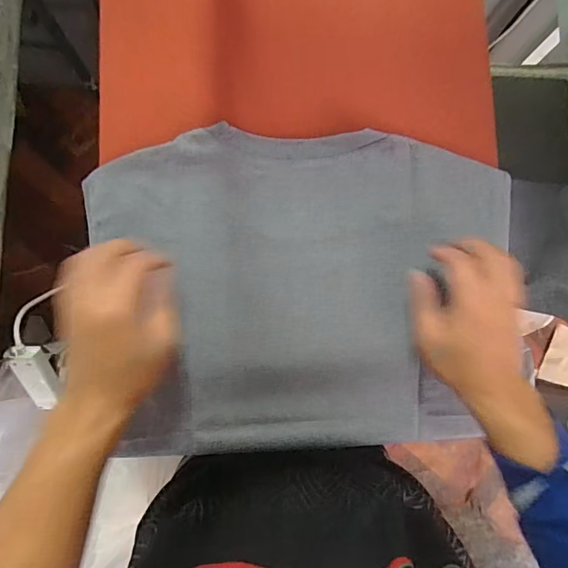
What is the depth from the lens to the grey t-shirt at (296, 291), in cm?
41.3
